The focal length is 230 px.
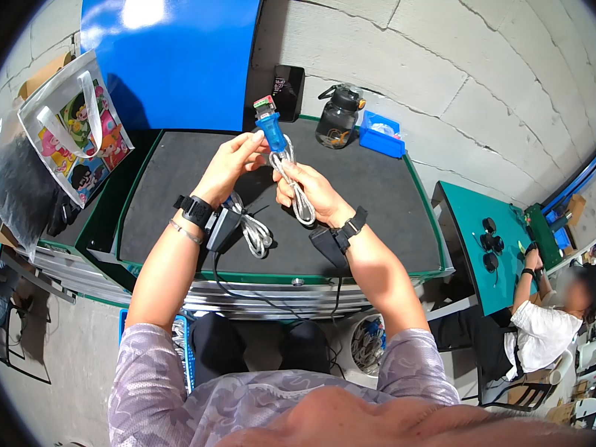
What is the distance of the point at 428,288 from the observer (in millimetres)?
1488

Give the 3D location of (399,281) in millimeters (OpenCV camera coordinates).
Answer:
(166, 96, 341)

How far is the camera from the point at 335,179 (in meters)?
0.542

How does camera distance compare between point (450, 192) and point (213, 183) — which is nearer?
point (213, 183)

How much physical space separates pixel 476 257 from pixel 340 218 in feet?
2.264

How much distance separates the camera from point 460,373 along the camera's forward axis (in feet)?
3.532

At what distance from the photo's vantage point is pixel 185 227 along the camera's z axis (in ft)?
0.984

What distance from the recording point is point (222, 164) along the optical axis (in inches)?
12.48

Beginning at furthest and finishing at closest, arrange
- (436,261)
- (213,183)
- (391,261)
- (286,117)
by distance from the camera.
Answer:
(286,117)
(436,261)
(391,261)
(213,183)

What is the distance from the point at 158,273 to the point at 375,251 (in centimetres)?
33.0

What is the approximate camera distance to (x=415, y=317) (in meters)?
0.321

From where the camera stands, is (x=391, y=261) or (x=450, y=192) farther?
(x=450, y=192)

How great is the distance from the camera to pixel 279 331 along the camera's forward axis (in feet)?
3.161

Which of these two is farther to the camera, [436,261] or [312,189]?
[436,261]

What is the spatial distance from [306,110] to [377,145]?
0.225 meters

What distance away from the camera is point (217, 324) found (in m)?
0.608

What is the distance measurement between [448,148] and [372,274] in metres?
0.693

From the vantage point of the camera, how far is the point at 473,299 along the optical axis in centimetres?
65.9

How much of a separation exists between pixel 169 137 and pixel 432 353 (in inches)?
28.21

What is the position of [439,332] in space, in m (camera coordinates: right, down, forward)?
(0.902, 0.709, 1.147)

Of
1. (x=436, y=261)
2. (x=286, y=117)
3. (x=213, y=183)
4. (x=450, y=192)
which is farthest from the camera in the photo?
(x=450, y=192)

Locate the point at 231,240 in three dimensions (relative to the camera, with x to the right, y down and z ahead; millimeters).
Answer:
(-109, 27, 362)

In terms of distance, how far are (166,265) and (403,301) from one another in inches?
14.26
